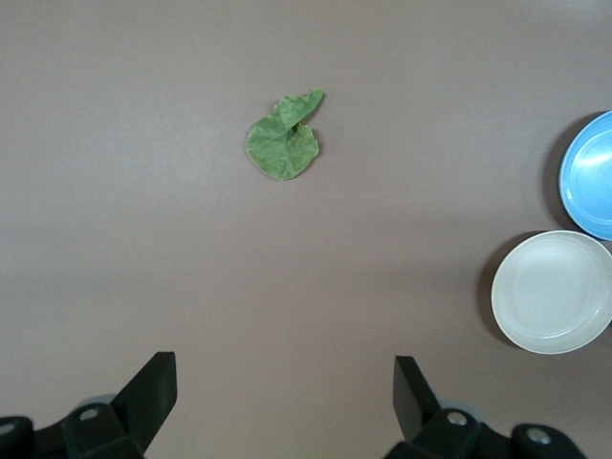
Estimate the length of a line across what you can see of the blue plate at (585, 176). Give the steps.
Actual size ≈ 15.5 cm
Edge pixels: (585, 126), (585, 230)
Size in the image = 230 − 126 = 104 px
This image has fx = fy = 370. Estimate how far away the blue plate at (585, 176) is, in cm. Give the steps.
Depth = focal length × actual size ÷ size in the image = 370 × 15.5 ÷ 104 = 55.1 cm
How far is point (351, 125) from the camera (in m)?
0.561
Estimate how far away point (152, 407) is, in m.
0.130
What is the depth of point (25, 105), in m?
0.563
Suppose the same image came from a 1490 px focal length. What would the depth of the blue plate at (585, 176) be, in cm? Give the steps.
Depth = focal length × actual size ÷ size in the image = 1490 × 15.5 ÷ 104 = 222.1 cm
